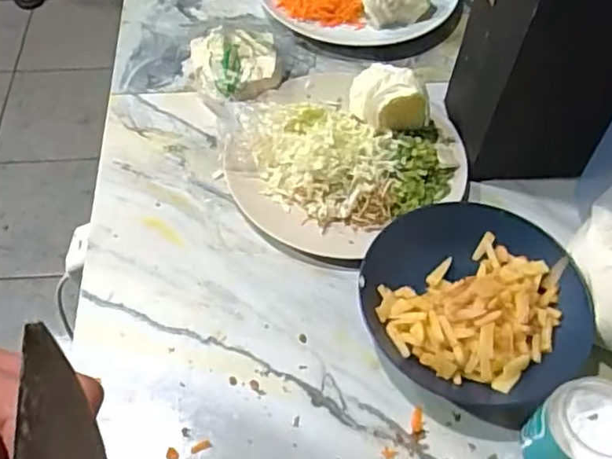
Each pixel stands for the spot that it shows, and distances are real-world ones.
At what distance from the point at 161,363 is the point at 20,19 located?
2145 mm

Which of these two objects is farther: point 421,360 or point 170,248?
point 170,248

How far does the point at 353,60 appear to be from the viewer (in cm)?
77.4

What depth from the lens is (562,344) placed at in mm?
542

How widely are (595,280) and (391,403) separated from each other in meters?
0.202

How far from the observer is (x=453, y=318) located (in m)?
0.530

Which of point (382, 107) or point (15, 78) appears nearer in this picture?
point (382, 107)

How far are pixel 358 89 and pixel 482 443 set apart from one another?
0.383 metres

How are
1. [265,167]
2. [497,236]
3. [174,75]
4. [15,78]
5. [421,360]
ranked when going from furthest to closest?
[15,78] → [174,75] → [265,167] → [497,236] → [421,360]

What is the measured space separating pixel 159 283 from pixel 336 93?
303 mm

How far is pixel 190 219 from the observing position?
64.2 cm

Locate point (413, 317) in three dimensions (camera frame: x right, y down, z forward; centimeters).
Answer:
(9.4, 7.7, 54.1)

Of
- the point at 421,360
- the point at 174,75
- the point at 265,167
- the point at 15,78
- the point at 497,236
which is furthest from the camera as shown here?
the point at 15,78

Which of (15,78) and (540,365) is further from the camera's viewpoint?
(15,78)

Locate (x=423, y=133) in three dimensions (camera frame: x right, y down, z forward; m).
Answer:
(0.129, -0.106, 0.681)

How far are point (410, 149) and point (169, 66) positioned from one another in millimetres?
326

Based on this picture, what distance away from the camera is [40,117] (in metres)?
2.021

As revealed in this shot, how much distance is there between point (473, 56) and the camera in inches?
25.10

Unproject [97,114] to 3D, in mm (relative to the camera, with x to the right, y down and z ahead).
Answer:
(-706, -390, 2072)

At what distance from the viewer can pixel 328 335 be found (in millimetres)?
571

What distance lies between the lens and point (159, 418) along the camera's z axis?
0.525 metres

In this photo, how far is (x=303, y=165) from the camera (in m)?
0.631

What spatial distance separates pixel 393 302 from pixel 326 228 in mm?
110
